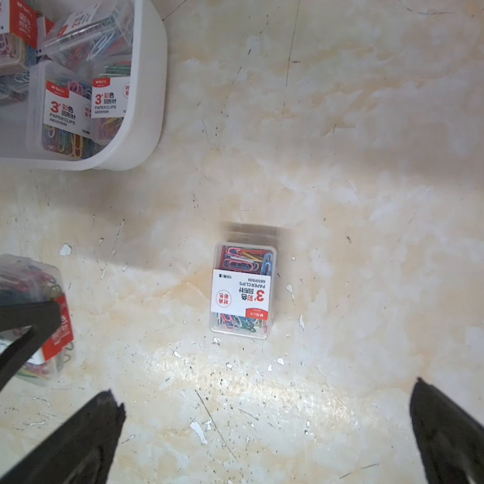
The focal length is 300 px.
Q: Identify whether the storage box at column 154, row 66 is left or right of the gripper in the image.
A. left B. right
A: A. left
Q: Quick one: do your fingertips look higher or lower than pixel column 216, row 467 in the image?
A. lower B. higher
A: B. higher
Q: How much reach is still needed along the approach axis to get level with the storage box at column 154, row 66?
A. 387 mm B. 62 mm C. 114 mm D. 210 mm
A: D. 210 mm
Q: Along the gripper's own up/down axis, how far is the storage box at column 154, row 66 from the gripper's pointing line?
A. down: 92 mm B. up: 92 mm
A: B. up: 92 mm
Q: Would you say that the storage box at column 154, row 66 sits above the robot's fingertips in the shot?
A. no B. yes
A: B. yes
